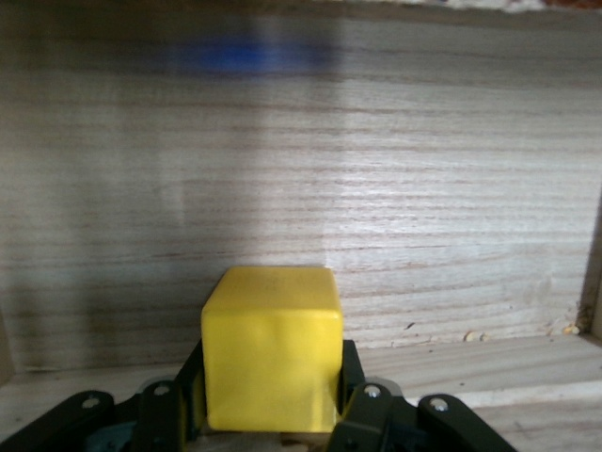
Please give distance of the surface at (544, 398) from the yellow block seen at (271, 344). 12.1 cm
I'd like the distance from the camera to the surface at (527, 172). 17.0 cm
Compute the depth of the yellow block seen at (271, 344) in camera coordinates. 12.6 cm
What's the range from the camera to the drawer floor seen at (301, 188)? 16.0 cm
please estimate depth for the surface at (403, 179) 16.4 cm
